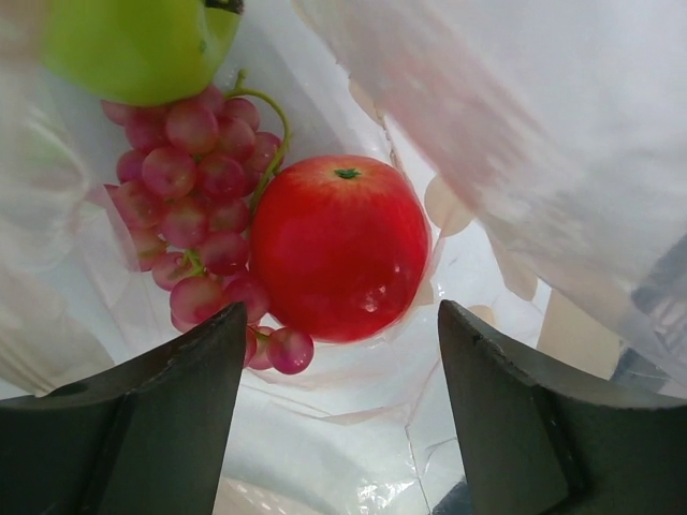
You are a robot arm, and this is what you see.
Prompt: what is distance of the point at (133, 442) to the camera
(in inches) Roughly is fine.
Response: 3 inches

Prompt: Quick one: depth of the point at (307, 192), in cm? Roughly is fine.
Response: 16 centimetres

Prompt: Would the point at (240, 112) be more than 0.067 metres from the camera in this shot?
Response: Yes

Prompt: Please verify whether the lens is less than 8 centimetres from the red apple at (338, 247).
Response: No

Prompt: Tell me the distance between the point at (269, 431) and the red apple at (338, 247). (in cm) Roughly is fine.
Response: 15 centimetres

